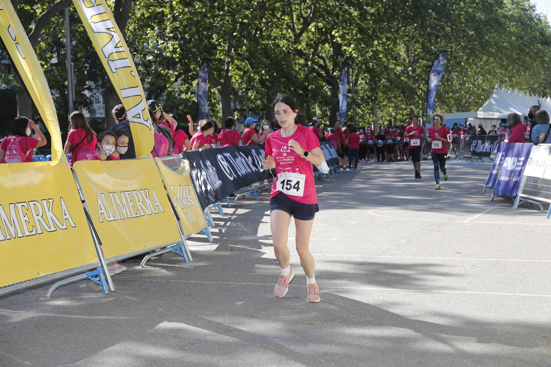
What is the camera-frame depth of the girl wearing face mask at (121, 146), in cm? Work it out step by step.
Edges: (119, 130), (117, 159)
Physical span across the line of sight ~ 37.9 cm
Apparent span = sqrt((119 - 117)**2 + (159 - 130)**2) = 29 px
Focal length ~ 680 px
Distance from the camera = focal length * physical span / apparent span = 680 * 37.9 / 29 = 888.7 cm
